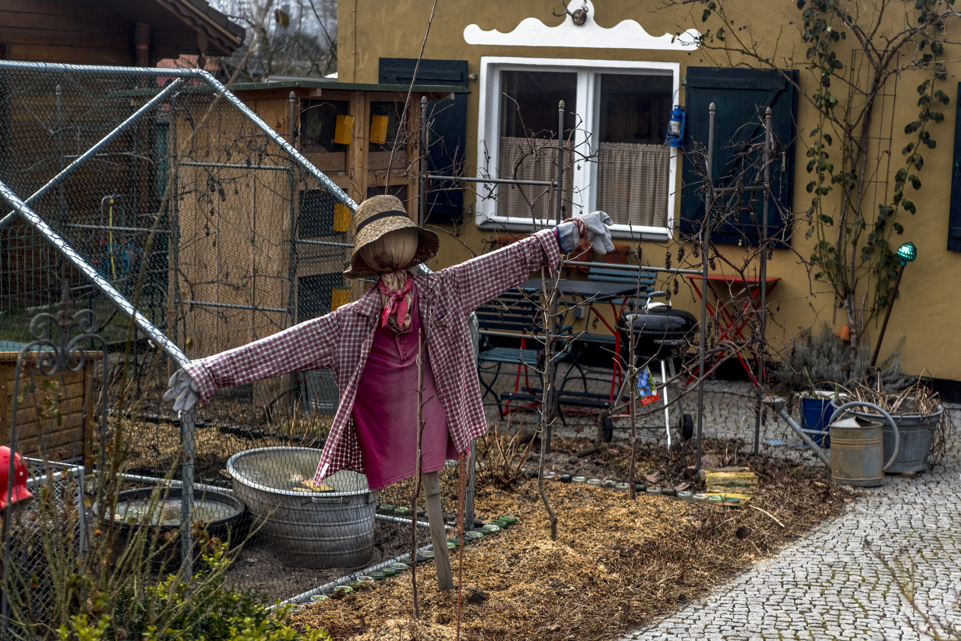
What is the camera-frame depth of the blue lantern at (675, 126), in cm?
966.4
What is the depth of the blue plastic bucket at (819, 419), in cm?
734.8
